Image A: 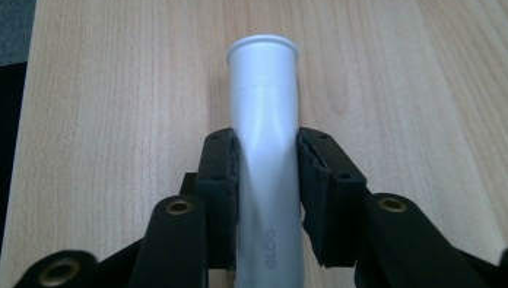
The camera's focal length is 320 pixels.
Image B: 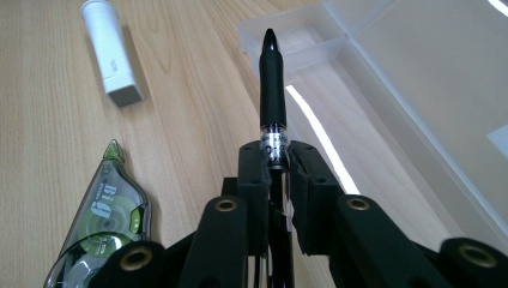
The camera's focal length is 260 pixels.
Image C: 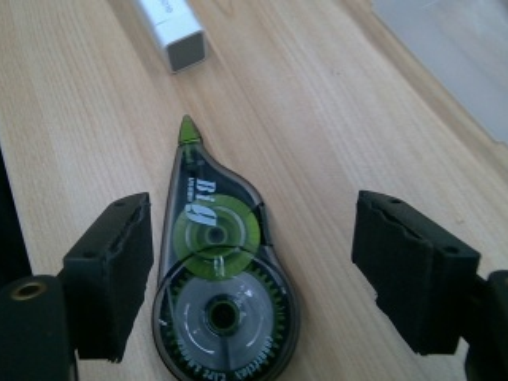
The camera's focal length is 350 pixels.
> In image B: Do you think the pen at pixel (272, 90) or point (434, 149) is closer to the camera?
The pen at pixel (272, 90), it seems.
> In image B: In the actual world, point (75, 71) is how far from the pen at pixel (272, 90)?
About 17.5 cm.
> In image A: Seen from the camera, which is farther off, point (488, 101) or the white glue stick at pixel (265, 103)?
point (488, 101)
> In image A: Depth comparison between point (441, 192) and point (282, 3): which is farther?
Point (282, 3), it's more distant.
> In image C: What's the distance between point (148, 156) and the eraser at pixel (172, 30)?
Estimated: 5.4 cm.
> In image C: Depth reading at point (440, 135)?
It's roughly 15.3 cm from the lens.
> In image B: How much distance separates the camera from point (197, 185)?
It's roughly 15.8 cm from the lens.
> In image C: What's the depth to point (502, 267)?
I'd say 13.6 cm.
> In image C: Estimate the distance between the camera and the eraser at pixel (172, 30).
14.4 cm.
